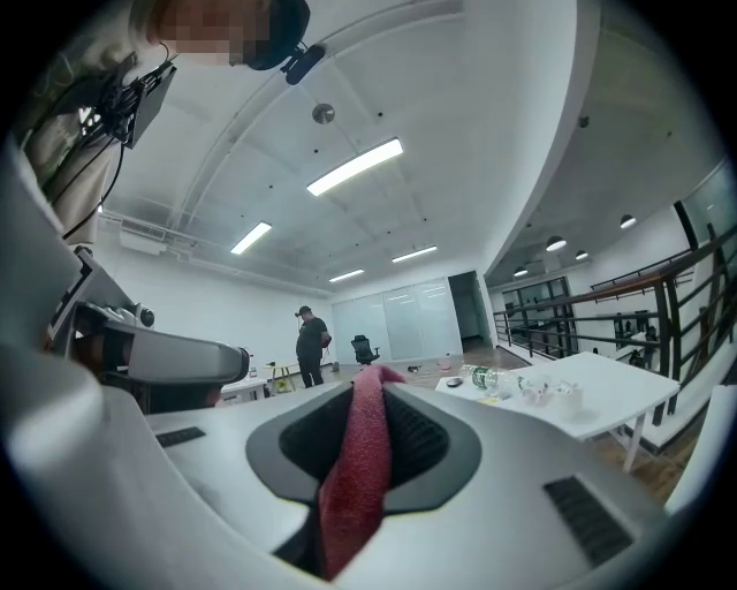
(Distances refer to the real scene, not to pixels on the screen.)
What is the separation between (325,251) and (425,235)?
3089 millimetres

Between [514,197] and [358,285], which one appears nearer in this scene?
[514,197]

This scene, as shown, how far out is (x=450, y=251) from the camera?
15.868ft

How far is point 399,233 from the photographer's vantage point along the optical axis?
4708 millimetres

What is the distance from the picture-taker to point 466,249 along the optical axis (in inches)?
181.61

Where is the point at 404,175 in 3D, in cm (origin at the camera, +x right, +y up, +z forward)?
(67.8, 212.0, 276.7)

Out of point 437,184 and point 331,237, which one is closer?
point 437,184

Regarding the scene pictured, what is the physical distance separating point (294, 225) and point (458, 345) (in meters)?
5.283

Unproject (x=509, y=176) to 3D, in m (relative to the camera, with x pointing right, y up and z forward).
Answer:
(1.799, 1.461, 1.574)

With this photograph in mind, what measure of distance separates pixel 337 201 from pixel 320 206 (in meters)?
0.382

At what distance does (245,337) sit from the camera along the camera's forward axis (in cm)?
406.1

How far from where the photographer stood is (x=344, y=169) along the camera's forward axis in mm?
1675

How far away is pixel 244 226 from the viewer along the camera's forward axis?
10.755 feet

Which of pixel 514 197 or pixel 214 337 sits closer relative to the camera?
pixel 514 197

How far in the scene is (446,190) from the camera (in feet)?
10.374

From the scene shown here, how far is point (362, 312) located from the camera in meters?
6.010

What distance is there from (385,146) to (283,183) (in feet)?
6.480

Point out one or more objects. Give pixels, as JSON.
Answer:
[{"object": "cloth", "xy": [358, 485]}]
